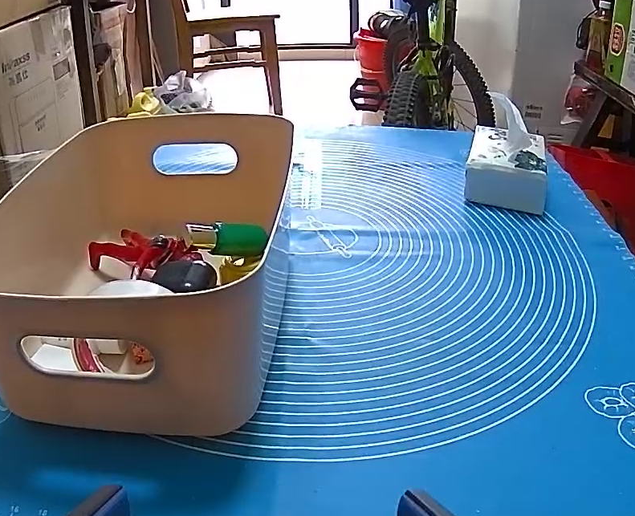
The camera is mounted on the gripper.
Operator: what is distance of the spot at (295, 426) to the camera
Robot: 37 cm from the camera.
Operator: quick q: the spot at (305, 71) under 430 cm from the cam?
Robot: Yep
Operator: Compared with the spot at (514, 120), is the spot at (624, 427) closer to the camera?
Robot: Yep
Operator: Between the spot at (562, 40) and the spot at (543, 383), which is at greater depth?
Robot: That would be the spot at (562, 40).
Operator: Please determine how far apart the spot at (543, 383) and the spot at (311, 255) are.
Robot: roughly 24 cm
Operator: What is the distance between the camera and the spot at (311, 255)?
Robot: I'd estimate 55 cm.
